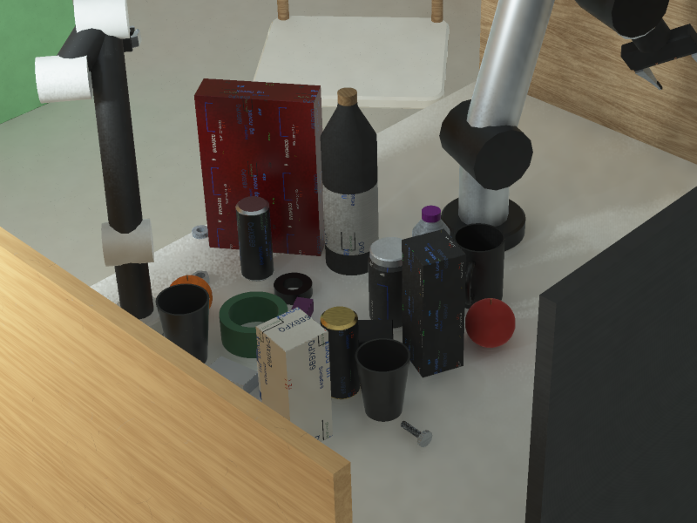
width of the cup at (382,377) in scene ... 0.07 m.
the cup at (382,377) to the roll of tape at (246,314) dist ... 0.33 m.
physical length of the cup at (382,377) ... 0.12 m.
